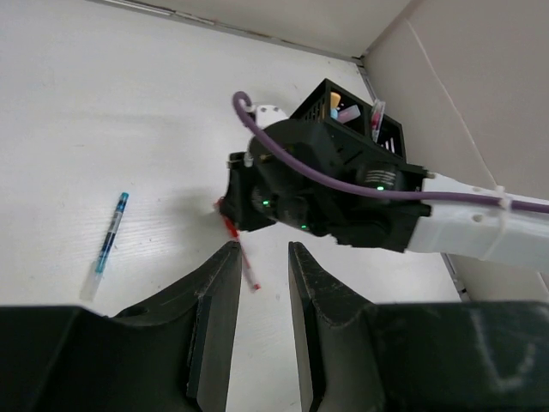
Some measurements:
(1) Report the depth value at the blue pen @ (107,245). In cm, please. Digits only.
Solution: 40
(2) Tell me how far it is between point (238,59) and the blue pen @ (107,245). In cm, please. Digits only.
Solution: 45
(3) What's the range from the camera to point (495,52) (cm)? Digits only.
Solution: 71
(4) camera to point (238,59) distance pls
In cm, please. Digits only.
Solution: 67
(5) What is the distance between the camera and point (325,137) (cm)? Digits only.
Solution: 31
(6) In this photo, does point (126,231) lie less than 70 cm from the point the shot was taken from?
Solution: yep
